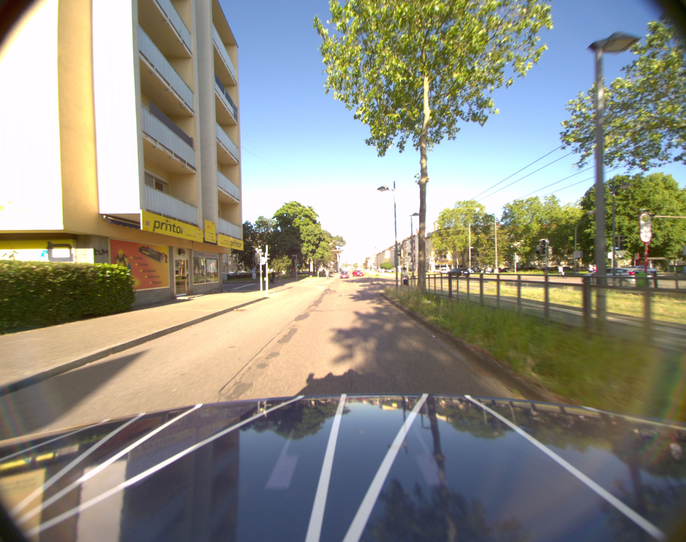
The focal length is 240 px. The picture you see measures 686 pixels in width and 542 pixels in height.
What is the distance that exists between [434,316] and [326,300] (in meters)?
7.32

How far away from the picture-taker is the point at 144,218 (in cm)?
915

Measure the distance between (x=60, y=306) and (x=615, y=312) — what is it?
55.6 feet

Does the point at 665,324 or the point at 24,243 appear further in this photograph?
the point at 24,243

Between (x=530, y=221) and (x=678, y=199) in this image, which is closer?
(x=678, y=199)

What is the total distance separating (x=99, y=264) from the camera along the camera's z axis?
9112 millimetres

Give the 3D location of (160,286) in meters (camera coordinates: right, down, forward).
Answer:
(-9.35, 0.63, 12.24)

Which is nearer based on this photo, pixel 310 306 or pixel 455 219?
pixel 310 306

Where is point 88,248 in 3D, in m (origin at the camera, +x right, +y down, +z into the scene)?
(-9.35, -0.93, 8.82)

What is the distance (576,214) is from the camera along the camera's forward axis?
56205 millimetres

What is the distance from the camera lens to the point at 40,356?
4761 millimetres

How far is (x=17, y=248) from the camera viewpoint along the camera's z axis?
8.75 meters

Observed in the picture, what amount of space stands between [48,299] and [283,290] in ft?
52.2

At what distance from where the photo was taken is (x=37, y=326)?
6.38 metres

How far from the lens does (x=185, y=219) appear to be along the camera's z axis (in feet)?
39.2

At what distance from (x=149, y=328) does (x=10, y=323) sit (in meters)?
2.72

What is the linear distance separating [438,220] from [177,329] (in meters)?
78.3

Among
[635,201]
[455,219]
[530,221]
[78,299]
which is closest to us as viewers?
[78,299]

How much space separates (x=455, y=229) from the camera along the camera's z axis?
6900 cm

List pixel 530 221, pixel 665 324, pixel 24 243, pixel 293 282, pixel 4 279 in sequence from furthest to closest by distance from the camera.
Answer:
pixel 530 221 > pixel 293 282 > pixel 24 243 > pixel 665 324 > pixel 4 279

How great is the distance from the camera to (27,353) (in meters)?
4.85

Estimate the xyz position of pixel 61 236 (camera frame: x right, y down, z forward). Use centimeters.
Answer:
(-972, -126, 828)

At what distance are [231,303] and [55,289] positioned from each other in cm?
598
